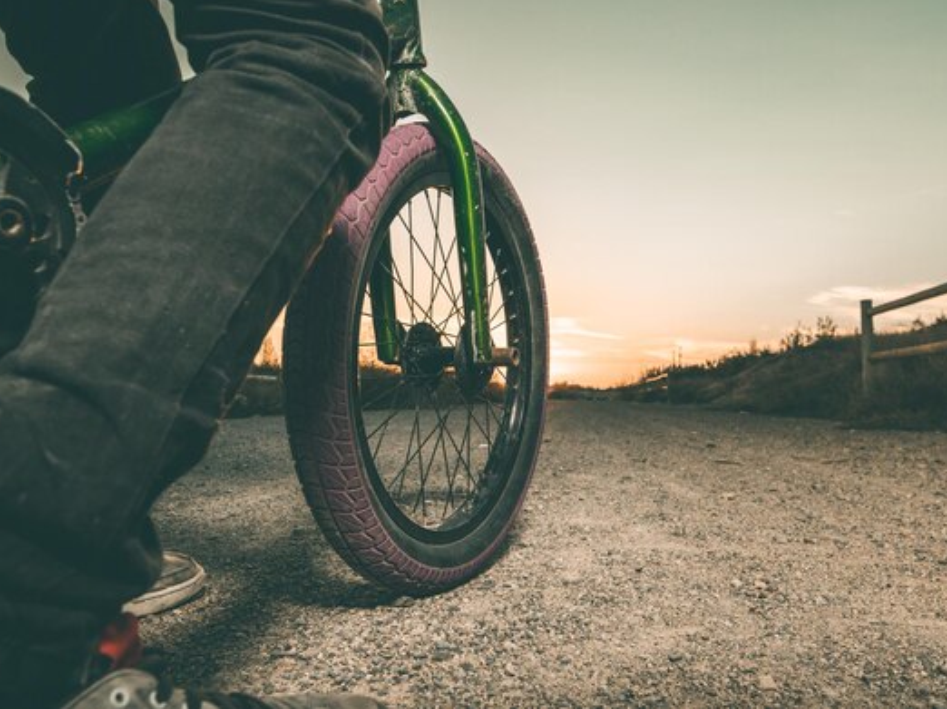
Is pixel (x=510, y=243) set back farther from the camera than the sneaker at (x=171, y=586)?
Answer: yes
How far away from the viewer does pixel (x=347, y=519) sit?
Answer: approximately 94.1 centimeters
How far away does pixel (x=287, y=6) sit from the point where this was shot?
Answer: approximately 64.0 centimeters
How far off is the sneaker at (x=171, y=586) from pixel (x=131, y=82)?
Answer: approximately 51.7 centimeters
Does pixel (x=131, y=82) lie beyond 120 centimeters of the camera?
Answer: no
